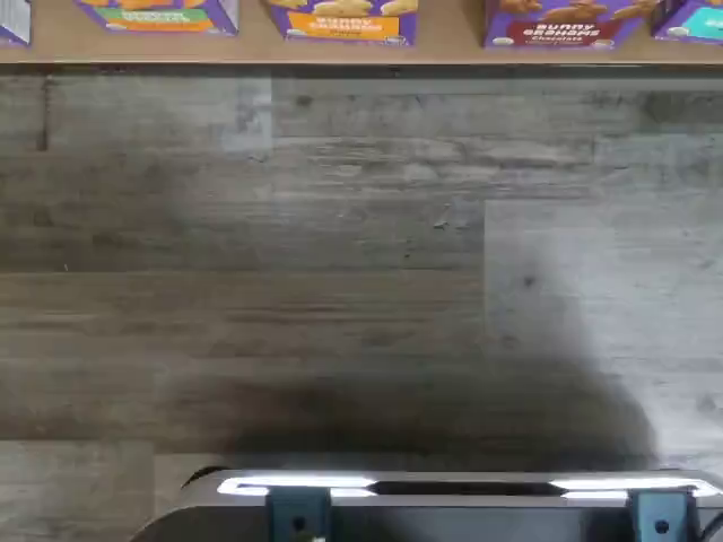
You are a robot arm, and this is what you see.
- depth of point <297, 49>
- 28.5 in
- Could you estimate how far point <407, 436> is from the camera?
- 31.3 in
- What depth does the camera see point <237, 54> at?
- 28.6 in
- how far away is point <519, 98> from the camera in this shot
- 31.1 in
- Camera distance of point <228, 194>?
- 31.4 in
